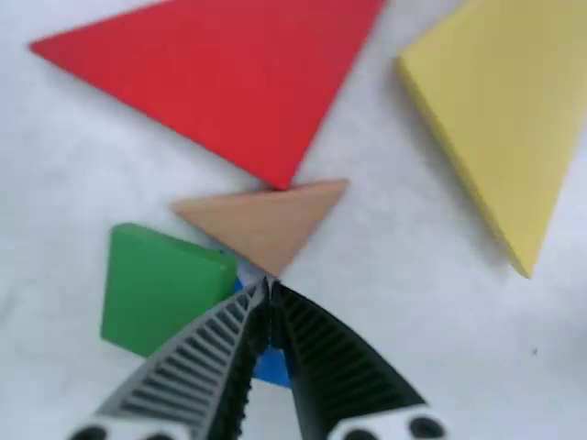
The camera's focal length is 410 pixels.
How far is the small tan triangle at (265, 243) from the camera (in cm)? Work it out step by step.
Real size ≈ 2.4 cm
Edge pixels: (259, 192), (270, 274)
Size in pixels = √((270 − 259)² + (274 − 192)²) = 83 px
Distance = focal length × real size ÷ size in pixels = 410 × 2.4 ÷ 83 = 11.9 cm
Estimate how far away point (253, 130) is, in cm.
11.0
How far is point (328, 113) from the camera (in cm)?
11.6
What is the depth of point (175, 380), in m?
0.086
